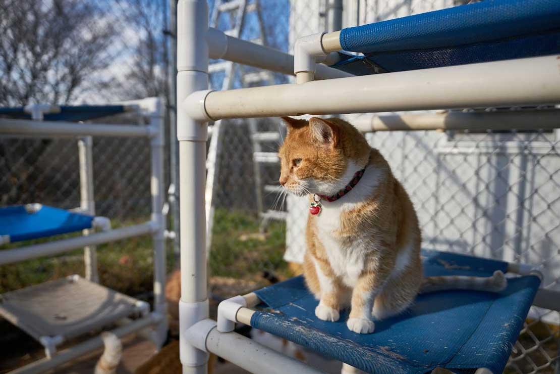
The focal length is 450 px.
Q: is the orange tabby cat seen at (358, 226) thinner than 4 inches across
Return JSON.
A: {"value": false}
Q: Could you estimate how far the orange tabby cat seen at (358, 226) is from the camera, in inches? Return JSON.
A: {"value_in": 26.6}
